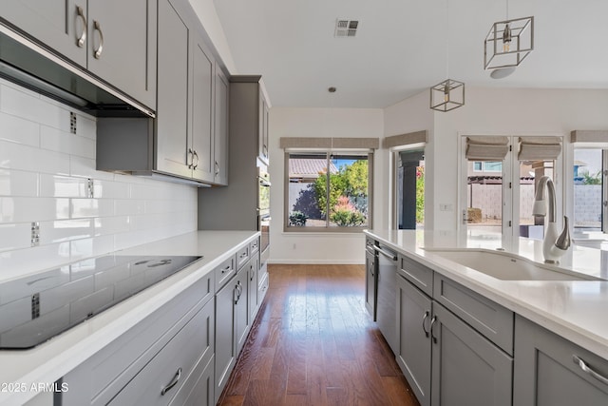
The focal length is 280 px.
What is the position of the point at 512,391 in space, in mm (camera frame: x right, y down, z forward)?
(630, 568, 844)

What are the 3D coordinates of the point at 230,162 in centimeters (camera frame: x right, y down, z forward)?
(-74, -41, 280)

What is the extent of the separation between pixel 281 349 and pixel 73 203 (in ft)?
5.76

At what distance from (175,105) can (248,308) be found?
1589 mm

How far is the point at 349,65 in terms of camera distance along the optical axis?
379 centimetres

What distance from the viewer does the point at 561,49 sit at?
3.47 meters

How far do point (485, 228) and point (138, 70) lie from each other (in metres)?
5.01

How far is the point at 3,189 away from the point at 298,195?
4.48 metres

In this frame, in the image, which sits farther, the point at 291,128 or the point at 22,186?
the point at 291,128

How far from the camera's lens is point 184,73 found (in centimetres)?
177

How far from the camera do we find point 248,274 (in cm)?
227

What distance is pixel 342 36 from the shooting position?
3209 mm

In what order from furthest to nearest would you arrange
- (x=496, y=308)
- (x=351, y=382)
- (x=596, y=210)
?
(x=596, y=210) > (x=351, y=382) > (x=496, y=308)

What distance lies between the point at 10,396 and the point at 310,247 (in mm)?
4906

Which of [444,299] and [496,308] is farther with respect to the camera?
[444,299]

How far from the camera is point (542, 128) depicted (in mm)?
4441

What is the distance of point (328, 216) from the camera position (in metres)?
5.33

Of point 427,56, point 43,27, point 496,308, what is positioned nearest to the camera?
point 43,27

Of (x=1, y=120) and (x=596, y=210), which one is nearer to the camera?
(x=1, y=120)

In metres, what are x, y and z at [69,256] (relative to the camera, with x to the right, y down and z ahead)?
(-1.04, 0.24, 1.24)

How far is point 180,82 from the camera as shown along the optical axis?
169 cm

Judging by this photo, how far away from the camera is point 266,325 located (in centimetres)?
266

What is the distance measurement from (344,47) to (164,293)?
3.48 m
